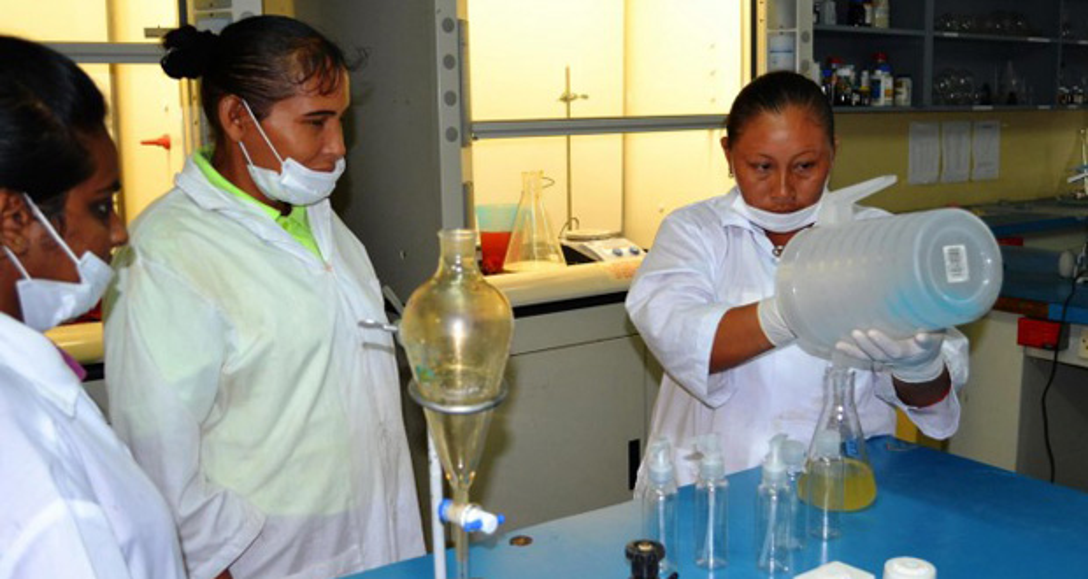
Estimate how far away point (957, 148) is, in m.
4.570
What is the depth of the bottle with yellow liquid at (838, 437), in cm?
135.4
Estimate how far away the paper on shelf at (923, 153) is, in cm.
446.5
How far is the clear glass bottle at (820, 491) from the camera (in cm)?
130.3
